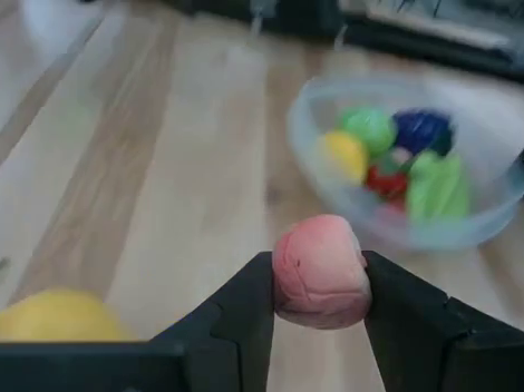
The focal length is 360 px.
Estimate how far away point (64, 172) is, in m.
0.246
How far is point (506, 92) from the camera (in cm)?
50.1
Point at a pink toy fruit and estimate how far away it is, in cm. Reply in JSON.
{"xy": [321, 273], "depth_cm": 9.3}
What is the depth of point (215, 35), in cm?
41.6
